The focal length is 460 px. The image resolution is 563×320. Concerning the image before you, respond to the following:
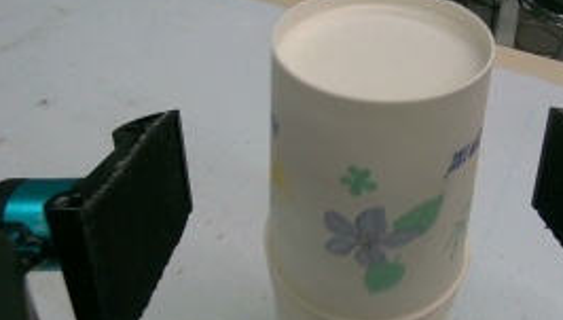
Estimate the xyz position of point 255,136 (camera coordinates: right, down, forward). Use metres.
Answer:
(-0.020, -0.018, 0.364)

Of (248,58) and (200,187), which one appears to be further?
(248,58)

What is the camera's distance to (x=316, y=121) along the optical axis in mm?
111

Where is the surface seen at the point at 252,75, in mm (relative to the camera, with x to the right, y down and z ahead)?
(-25, -77, 424)

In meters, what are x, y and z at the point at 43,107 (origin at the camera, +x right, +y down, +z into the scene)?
(-0.200, -0.045, 0.409)

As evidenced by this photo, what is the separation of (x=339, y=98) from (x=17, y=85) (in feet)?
1.362

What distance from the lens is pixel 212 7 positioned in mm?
525

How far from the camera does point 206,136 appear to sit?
0.367 metres

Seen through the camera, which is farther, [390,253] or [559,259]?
[559,259]

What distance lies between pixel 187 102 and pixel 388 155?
314mm

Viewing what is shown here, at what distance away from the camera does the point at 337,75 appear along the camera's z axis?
112 millimetres

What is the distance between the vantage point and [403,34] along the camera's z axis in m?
0.123

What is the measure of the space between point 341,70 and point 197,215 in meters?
0.219

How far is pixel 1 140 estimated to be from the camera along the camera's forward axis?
38.0 centimetres

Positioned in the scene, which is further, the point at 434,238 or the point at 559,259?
the point at 559,259

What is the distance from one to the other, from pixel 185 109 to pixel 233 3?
0.631 ft

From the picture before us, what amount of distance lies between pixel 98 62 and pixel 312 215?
390 mm

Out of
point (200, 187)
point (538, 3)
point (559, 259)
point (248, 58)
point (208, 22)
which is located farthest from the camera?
point (538, 3)

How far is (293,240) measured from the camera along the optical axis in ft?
0.465

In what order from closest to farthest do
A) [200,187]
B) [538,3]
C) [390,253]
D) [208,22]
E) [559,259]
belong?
[390,253] < [559,259] < [200,187] < [208,22] < [538,3]

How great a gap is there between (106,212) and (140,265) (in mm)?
16

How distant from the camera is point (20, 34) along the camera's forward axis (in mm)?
501

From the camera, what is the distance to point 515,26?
5.338ft
